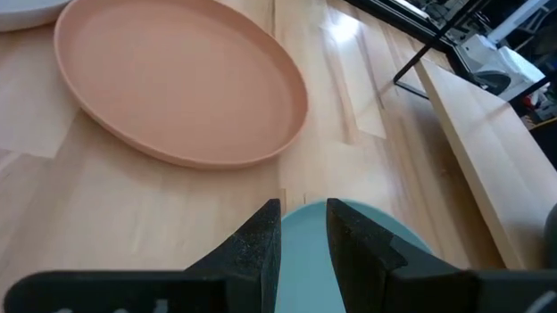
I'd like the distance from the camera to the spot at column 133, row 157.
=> 179 mm.
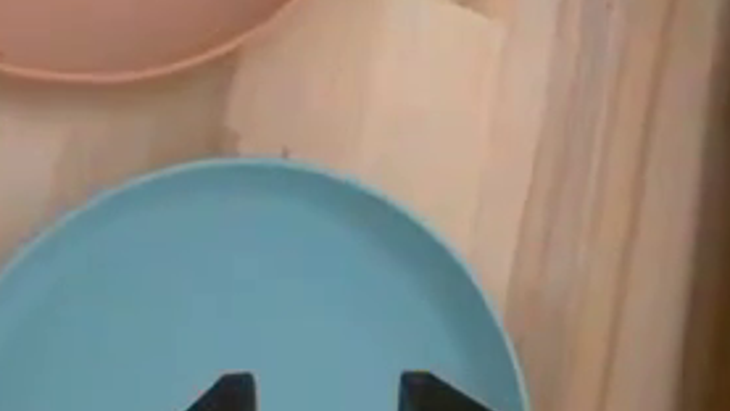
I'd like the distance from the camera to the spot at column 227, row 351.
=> 249 mm.
